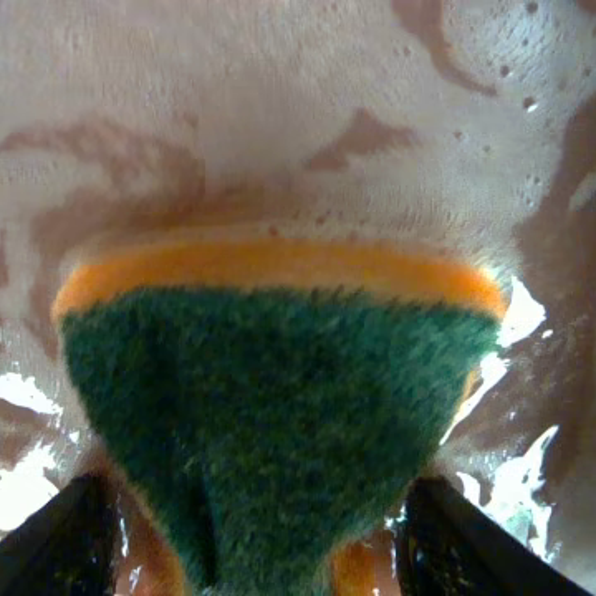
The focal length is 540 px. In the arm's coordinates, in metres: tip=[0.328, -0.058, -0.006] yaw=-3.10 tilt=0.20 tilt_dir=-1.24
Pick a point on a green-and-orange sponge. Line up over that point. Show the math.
Green-and-orange sponge: pixel (275, 381)
Spot straight below the gripper: (255, 489)
Gap right in the image ≈ 0.003 m
Gap up in the image ≈ 0.028 m
Image right, in the arm's axes = (cos(yaw), sin(yaw)) = (cos(-3.10), sin(-3.10)) = (-0.999, -0.042)
Image up, in the arm's axes = (-sin(yaw), cos(yaw)) = (0.042, -0.999)
Move = gap right × image right + gap up × image up = 0.003 × (-0.999, -0.042) + 0.028 × (0.042, -0.999) = (-0.002, -0.028) m
Goal = tip + move = (0.328, -0.058) + (-0.002, -0.028) = (0.326, -0.086) m
Length of the move = √((-0.002)² + (-0.028)²) = 0.028 m
Lined up already (within 0.02 m)? 0.028 ≥ 0.02, so no
